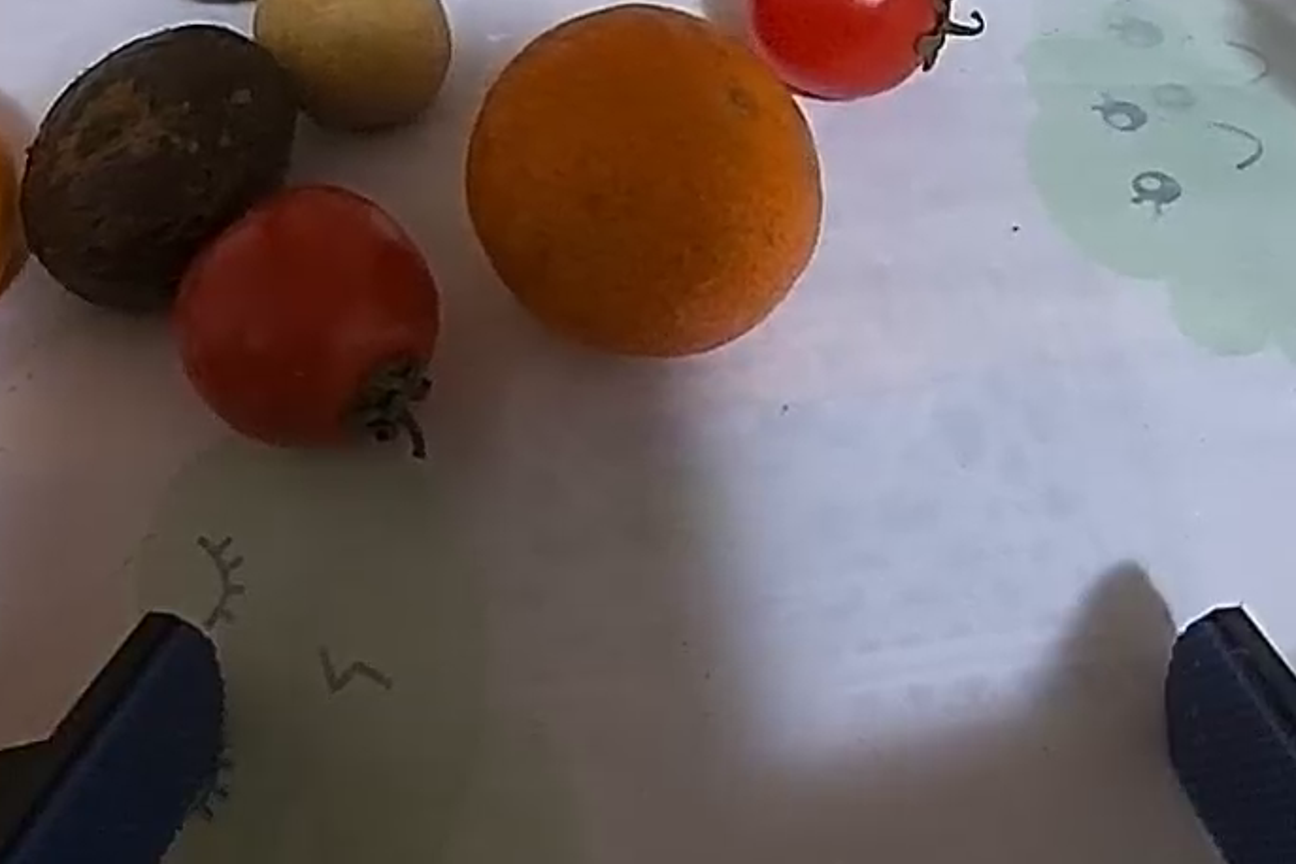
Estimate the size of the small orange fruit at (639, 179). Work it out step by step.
Physical span ≈ 3.8 cm
Opposite edges: (529, 46), (758, 321)
Span in the image = sqrt((758 - 529)^2 + (321 - 46)^2) = 358 px
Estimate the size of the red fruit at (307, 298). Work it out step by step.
Physical span ≈ 2.8 cm
Opposite edges: (298, 443), (315, 186)
Span in the image = sqrt((315 - 298)^2 + (443 - 186)^2) = 258 px
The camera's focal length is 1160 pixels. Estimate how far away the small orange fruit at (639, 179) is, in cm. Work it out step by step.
Depth = focal length * physical span / span in the image = 1160 * 3.8 / 358 = 12.3 cm
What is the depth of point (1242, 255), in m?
0.14
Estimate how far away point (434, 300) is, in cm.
12.4
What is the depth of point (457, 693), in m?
0.11
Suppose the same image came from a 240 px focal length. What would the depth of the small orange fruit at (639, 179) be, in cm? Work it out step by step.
Depth = focal length * physical span / span in the image = 240 * 3.8 / 358 = 2.5 cm
